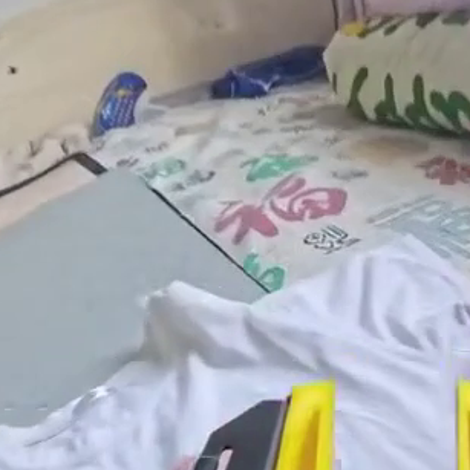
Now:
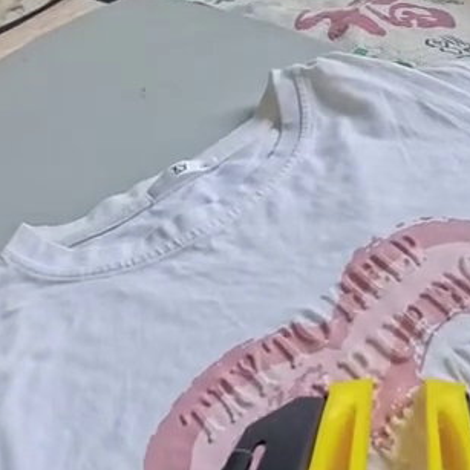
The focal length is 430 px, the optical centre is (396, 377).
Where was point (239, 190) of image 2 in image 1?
[126, 415]
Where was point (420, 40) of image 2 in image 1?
[301, 237]
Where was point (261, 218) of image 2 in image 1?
[133, 439]
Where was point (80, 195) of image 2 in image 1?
[40, 404]
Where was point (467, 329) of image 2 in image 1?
out of view
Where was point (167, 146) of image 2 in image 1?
[95, 367]
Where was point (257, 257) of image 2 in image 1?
out of view
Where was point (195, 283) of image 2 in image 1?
out of view
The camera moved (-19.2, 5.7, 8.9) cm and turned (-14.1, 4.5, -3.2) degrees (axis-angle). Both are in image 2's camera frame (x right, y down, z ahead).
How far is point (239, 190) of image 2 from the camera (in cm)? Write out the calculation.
In image 1: (126, 415)
Lens distortion: too large to triangulate
Depth by eye ≈ 26.4 cm
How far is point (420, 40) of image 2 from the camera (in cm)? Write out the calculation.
In image 1: (301, 237)
Lens distortion: too large to triangulate
Depth by eye ≈ 42.5 cm
